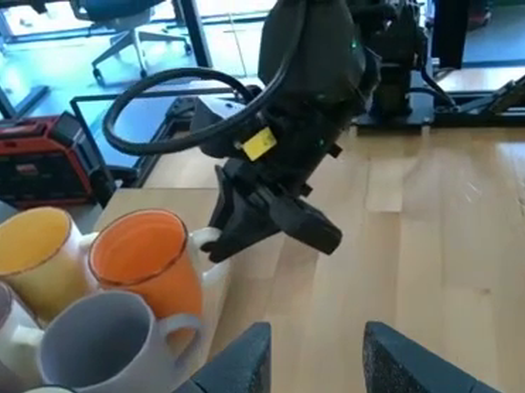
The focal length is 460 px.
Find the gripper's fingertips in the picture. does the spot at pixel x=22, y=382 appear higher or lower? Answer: The spot at pixel x=22, y=382 is lower in the picture.
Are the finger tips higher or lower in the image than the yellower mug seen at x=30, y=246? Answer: In the image, the finger tips appear lower than the yellower mug seen at x=30, y=246.
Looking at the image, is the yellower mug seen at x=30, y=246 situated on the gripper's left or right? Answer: Looks like left.
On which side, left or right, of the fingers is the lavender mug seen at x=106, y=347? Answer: I'd say left.
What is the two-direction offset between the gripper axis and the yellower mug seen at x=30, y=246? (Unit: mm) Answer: To line the gripper up with the yellower mug seen at x=30, y=246 in its own frame, it should move 241 mm to the left and 81 mm down.
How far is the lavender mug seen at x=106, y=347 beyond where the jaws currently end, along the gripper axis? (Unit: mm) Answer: Approx. 232 mm.
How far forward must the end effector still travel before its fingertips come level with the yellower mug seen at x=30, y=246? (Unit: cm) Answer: 31.2 cm ahead.
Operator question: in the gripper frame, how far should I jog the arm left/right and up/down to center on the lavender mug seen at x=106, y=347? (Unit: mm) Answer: You'd move 148 mm to the left and 141 mm down.
